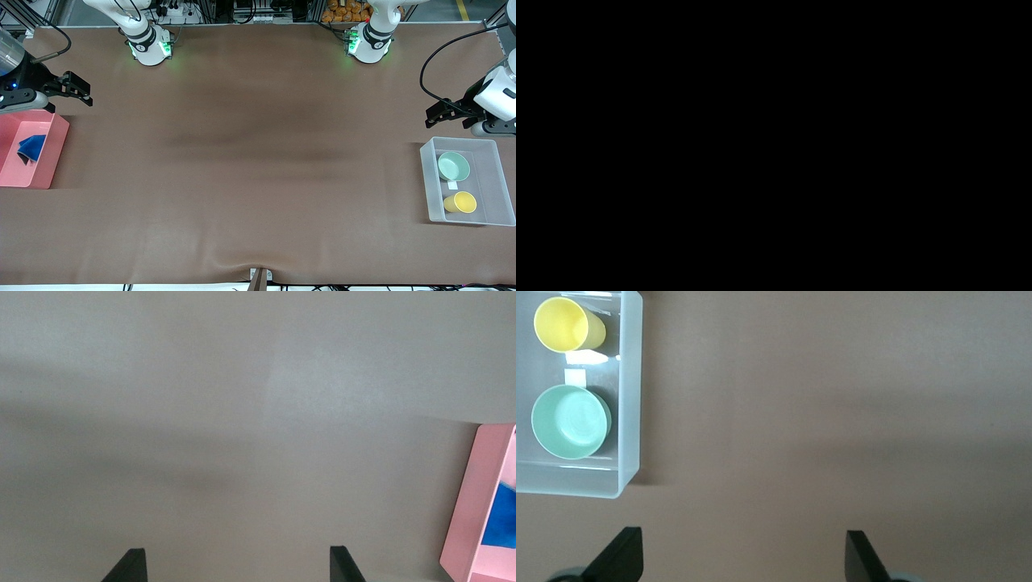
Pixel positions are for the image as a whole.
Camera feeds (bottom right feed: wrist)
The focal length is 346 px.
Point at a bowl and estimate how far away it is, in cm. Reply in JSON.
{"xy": [568, 423], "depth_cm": 58.2}
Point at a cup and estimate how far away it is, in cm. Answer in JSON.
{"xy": [566, 325], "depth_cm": 53.0}
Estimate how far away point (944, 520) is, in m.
0.615
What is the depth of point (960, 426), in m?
0.595
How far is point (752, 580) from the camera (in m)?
0.623
